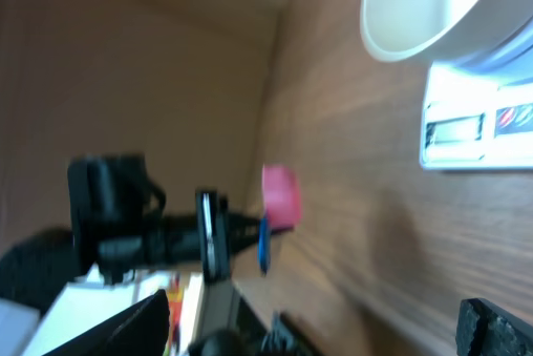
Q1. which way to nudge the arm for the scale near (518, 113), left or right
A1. right

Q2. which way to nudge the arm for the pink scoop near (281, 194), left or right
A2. left

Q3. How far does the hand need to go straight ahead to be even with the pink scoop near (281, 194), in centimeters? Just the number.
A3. 25.2

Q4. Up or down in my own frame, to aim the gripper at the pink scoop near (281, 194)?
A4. down

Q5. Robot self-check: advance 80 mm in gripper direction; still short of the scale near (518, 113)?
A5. Yes.

